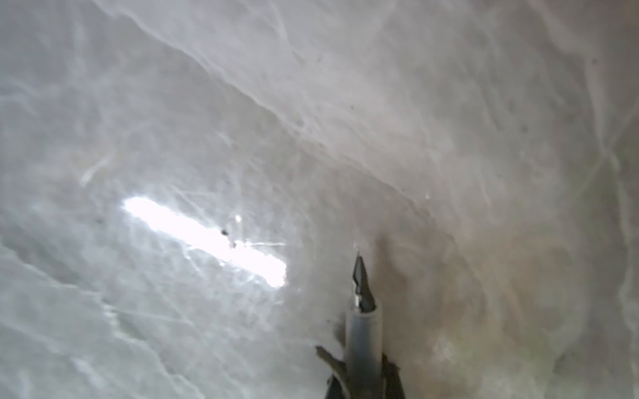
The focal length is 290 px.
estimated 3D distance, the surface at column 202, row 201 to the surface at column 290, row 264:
3.1 centimeters.
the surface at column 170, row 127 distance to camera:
8.8 centimeters.
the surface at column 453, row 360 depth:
9.0 centimeters.
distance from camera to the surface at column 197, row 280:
9.7 centimeters.
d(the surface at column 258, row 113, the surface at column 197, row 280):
5.2 centimeters.
